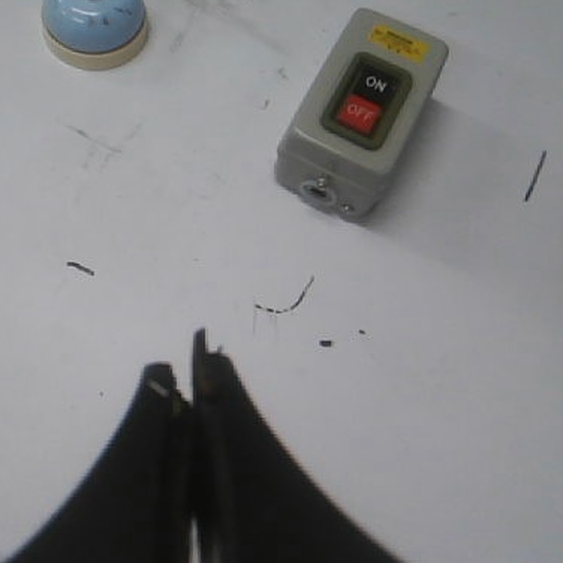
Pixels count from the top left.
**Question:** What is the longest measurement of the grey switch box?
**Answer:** About 10.8 cm.

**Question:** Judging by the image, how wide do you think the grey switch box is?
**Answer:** About 5.4 cm.

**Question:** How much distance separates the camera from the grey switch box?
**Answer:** About 36.1 cm.

